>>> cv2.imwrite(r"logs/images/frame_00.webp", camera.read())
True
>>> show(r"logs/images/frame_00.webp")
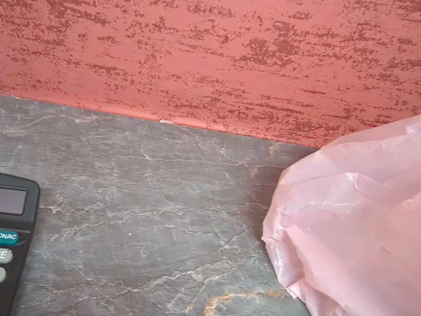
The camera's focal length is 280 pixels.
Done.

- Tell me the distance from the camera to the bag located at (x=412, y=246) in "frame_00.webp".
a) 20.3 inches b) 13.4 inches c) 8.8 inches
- c)
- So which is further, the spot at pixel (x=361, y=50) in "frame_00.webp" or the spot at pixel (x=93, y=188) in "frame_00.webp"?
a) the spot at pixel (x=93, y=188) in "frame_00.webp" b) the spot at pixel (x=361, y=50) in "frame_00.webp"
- b)
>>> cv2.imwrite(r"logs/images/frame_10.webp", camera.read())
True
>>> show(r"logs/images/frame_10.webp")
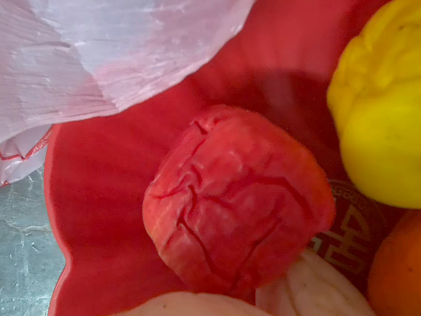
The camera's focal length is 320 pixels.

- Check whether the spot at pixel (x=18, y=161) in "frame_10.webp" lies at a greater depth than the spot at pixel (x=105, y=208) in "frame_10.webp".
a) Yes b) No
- a)
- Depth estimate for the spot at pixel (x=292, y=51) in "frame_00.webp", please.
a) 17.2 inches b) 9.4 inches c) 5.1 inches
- a)
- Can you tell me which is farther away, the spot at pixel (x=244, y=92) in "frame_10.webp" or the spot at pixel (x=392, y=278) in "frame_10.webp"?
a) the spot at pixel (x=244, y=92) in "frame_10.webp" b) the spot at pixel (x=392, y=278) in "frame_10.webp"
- a)
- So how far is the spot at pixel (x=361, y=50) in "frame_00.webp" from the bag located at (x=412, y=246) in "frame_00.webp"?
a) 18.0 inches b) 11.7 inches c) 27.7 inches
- b)
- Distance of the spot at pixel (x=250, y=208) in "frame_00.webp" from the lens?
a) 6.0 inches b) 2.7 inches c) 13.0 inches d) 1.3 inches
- c)
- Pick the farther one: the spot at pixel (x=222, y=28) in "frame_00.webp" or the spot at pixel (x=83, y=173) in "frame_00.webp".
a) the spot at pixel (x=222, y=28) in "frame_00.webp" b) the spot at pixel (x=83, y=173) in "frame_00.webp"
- a)
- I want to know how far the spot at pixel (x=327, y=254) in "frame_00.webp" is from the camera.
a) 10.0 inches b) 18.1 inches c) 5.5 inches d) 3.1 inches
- a)
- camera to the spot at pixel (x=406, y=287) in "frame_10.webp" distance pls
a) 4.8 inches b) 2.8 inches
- a)
